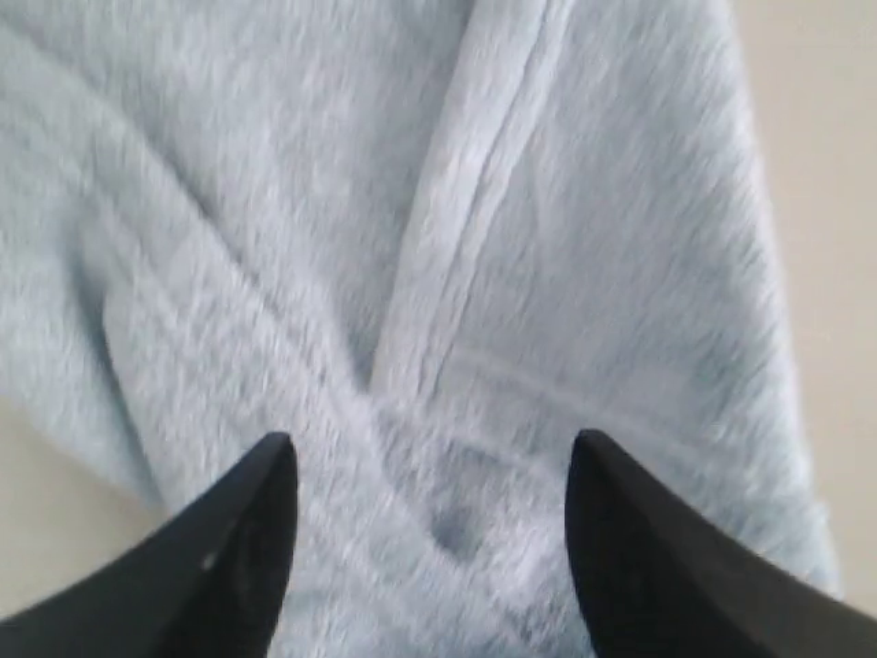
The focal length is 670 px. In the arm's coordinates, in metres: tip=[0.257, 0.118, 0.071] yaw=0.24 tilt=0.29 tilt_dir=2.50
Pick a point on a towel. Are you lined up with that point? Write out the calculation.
Towel: at (428, 239)
Going straight down, the gripper lands at: (482, 373)
Offset right in the picture ≈ -0.016 m
Offset up in the picture ≈ 0.039 m
Picture right, in the arm's axes = (cos(yaw), sin(yaw)) = (cos(0.24), sin(0.24)) = (0.971, 0.238)
Picture up, in the arm's axes = (-sin(yaw), cos(yaw)) = (-0.238, 0.971)
Move = offset right × picture right + offset up × picture up = -0.016 × (0.971, 0.238) + 0.039 × (-0.238, 0.971) = (-0.025, 0.034) m
New position = tip + move = (0.257, 0.118) + (-0.025, 0.034) = (0.232, 0.152) m
Distance to move = √((-0.025)² + 0.034²) = 0.042 m
Lined up (within 0.02 m)? 0.042 ≥ 0.02, so no
